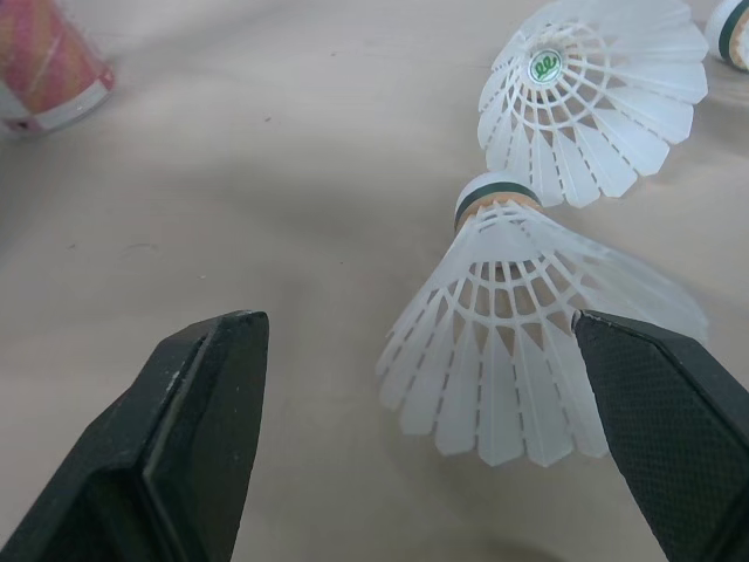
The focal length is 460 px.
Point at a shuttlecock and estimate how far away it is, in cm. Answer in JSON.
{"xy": [584, 98], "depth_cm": 16.3}
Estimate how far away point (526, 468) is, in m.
0.10
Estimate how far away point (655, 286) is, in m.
0.12
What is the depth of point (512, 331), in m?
0.12
